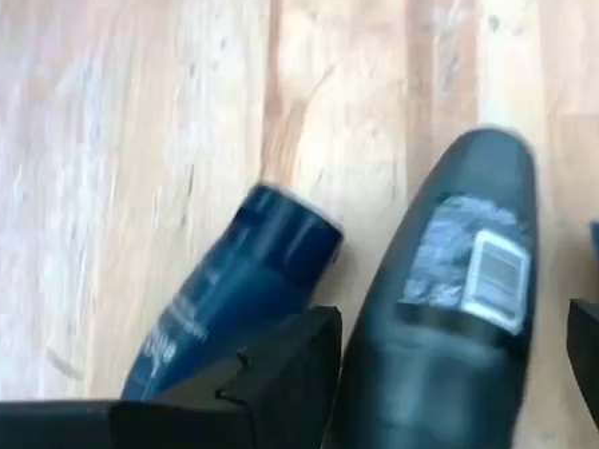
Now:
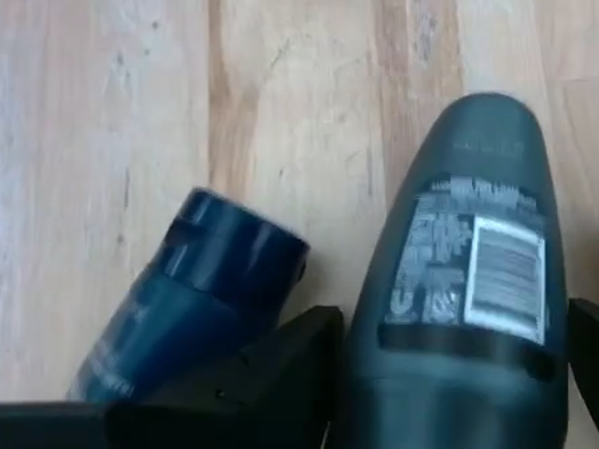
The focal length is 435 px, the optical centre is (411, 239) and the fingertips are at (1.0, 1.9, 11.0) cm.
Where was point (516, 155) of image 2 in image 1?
[512, 184]
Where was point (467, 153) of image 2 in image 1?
[473, 177]
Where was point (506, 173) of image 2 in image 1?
[503, 197]
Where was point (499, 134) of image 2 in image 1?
[499, 164]
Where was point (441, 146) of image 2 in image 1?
[453, 169]
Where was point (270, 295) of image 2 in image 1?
[309, 274]
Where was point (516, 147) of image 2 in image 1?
[512, 177]
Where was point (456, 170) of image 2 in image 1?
[464, 190]
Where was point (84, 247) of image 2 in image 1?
[153, 226]
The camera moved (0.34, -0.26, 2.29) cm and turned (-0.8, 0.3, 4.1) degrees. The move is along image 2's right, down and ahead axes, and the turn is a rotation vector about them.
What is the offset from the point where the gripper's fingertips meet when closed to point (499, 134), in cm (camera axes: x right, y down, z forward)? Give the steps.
Match in image 1: (499, 164)
Lens distortion: small, but there's too little parallax to triangulate reliably
Depth ≈ 9.7 cm
Right of the camera = (x - centre x) * depth / focal length = (499 - 411) * 9.7 / 435 = 2.0 cm
Down from the camera = (y - centre y) * depth / focal length = (134 - 239) * 9.7 / 435 = -2.3 cm
Offset = (right, down, depth) - fingertips = (2.0, -2.3, 9.7) - (1.0, 1.9, 11.0) = (1.0, -4.2, -1.3) cm
Between the fingers? no
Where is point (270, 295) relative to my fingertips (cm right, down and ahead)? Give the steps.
Match in image 1: (309, 274)
Lens distortion: small
Without the rotation = (309, 274) rotated by (0.8, -0.3, -4.1) degrees = (309, 275)
Shift in x = 309 - 270 = 39 px
Pixels from centre = 309 - 411 = -102 px
Depth = (focal length * move right - pixels from centre * move ahead) / shift = (435 * 0.34 - (-102) * 2.29) / 39 = (147.9 - (-233.58)) / 39 = 381.48 / 39 = 9.8 cm
Right of the camera = (x - centre x) * depth / focal length = (270 - 411) * 9.8 / 435 = -3.2 cm
Down from the camera = (y - centre y) * depth / focal length = (295 - 239) * 9.8 / 435 = 1.3 cm
Offset = (right, down, depth) - fingertips = (-3.2, 1.3, 9.8) - (1.0, 1.9, 11.0) = (-4.2, -0.6, -1.2) cm
Between the fingers? maybe
